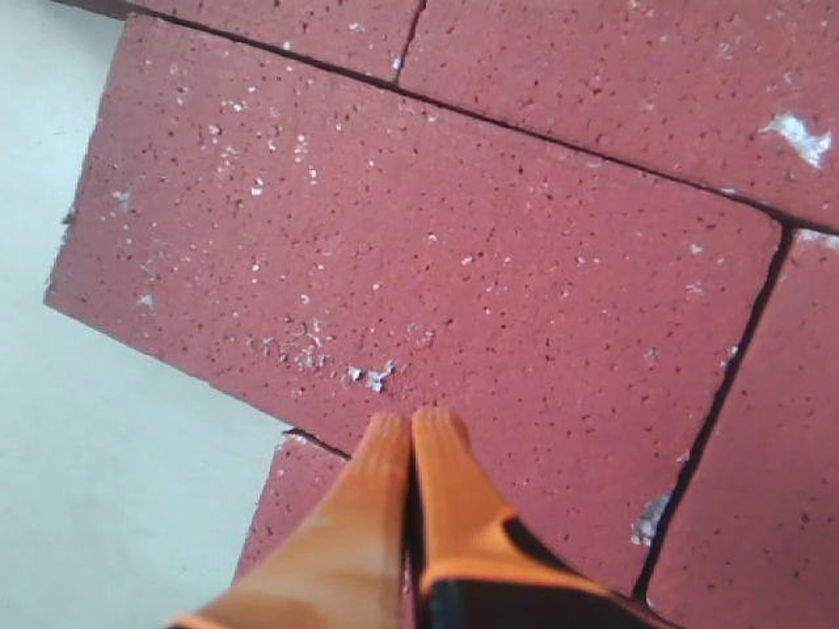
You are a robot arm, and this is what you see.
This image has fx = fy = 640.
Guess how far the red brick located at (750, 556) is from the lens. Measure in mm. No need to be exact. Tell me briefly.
Roughly 182 millimetres from the viewpoint.

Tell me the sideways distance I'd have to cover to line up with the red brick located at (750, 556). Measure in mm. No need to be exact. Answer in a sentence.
My estimate is 93 millimetres right.

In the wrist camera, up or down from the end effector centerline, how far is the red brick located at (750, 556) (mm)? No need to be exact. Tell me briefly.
About 62 millimetres down.

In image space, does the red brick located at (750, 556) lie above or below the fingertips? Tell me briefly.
The red brick located at (750, 556) appears below the fingertips in the picture.

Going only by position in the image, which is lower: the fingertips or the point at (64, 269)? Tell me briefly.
The fingertips are lower in the image.

